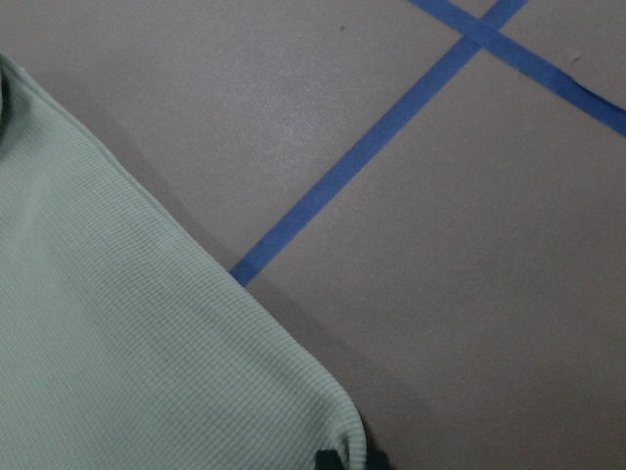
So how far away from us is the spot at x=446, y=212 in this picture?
Estimated at 7.0 inches.
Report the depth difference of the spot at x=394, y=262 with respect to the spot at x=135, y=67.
Estimated -2.4 inches.
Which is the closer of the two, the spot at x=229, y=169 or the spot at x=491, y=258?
It looks like the spot at x=491, y=258 is nearer.
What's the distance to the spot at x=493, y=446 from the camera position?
Approximately 6.0 inches.
